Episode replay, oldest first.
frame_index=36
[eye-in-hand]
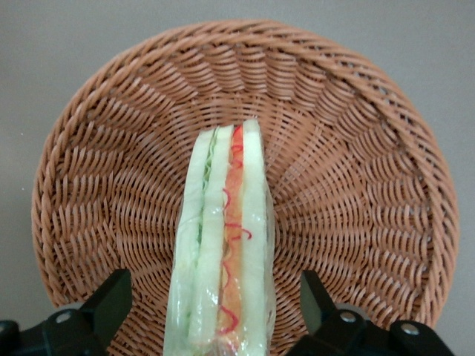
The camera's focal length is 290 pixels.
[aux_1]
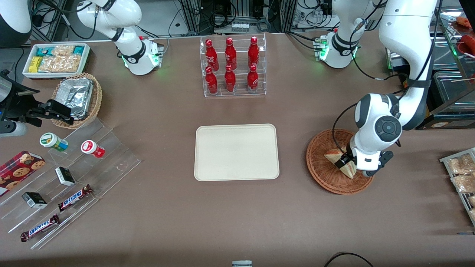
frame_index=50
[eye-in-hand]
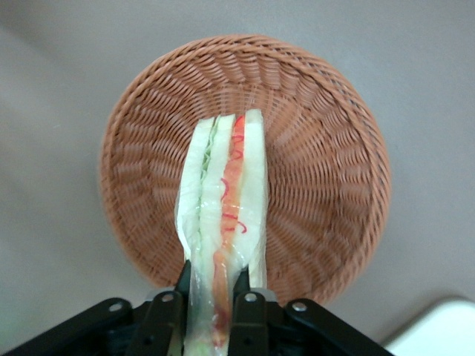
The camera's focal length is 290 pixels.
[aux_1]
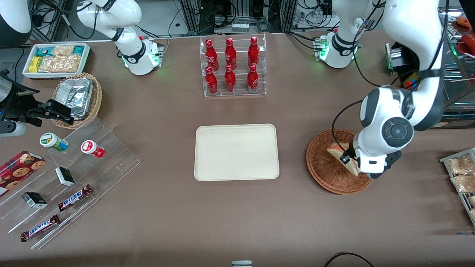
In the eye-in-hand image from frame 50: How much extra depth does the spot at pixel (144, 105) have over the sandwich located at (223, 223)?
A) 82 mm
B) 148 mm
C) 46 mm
B)
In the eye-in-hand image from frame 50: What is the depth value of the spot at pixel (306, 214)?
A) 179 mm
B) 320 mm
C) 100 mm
B)
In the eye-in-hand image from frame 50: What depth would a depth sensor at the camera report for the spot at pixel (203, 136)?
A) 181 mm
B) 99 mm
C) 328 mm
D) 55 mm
A)
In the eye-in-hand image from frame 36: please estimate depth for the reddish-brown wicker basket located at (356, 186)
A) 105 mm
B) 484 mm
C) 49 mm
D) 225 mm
D)
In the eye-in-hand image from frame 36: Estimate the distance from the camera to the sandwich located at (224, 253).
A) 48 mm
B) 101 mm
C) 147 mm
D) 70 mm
C)
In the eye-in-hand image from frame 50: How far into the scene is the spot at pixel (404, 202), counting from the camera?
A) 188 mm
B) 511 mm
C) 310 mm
C)
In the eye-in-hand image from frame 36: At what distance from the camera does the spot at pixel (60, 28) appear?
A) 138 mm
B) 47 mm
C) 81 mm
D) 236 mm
D)
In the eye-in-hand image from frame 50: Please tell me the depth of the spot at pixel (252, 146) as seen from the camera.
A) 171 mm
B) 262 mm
A)
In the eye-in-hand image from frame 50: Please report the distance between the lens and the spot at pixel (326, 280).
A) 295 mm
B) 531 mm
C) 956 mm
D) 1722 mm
A)
